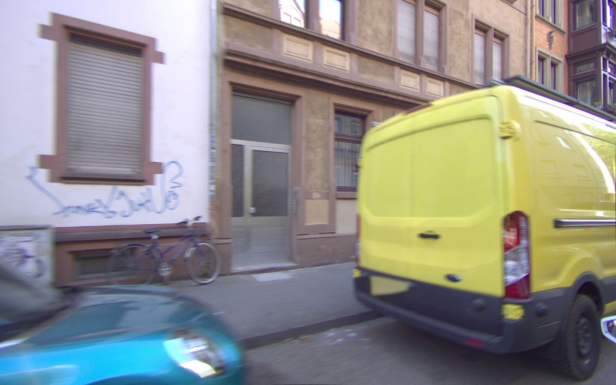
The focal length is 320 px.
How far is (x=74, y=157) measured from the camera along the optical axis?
16.1 feet

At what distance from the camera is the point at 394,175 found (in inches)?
129

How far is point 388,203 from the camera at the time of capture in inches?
132

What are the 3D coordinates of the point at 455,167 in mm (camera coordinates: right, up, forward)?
(1253, 228, 2736)

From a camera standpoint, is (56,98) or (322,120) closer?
(56,98)

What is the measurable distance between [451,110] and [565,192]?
1.23m

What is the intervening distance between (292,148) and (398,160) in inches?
147

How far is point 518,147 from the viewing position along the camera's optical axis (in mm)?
2475

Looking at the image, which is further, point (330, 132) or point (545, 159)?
point (330, 132)

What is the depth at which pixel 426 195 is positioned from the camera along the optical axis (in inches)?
116

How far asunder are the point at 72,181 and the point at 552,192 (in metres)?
5.98

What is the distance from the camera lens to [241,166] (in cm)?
624

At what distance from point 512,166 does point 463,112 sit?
598 millimetres

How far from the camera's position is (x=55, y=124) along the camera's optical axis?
15.2 ft

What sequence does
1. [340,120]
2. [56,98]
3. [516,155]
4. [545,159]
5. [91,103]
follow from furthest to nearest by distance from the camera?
[340,120] > [91,103] > [56,98] > [545,159] > [516,155]

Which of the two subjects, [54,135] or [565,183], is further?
[54,135]

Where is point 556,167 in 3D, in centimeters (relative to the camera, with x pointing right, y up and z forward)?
(215, 23, 276)

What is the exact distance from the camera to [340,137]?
7519 mm

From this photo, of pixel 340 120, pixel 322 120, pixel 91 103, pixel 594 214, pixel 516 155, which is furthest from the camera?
pixel 340 120

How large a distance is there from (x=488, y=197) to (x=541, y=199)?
1.51 ft

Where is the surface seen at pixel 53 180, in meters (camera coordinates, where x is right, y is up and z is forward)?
(-3.75, 0.20, 4.61)

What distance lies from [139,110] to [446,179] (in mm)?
4864

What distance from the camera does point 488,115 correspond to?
8.33 ft
